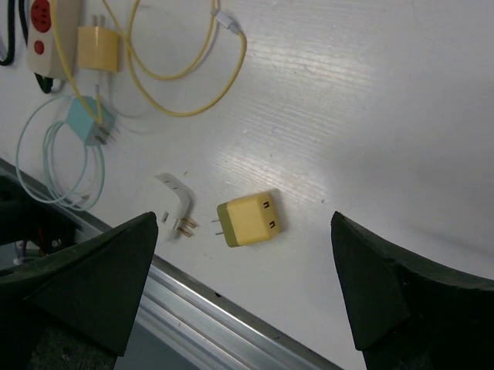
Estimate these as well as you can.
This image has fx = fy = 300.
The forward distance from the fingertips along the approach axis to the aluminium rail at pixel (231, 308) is 2.1 centimeters.
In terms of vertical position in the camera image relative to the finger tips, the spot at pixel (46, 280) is further down.
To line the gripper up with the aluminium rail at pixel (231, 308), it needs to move 1.7 centimeters left.
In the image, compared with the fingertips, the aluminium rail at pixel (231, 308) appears lower.
